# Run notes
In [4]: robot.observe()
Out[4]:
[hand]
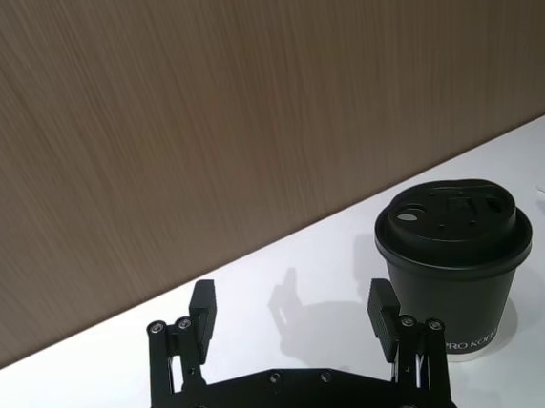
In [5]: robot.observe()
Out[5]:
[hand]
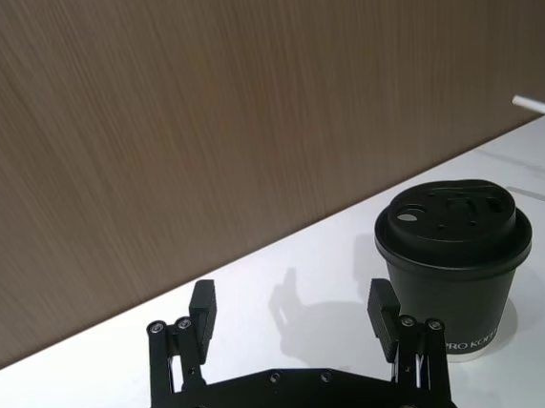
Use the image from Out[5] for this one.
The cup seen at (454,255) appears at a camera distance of 20 cm.
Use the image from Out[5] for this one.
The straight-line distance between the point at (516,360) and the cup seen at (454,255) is 11 cm.
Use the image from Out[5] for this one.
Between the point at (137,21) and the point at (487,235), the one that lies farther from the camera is the point at (137,21).
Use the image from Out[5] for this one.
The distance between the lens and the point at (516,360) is 24 cm.
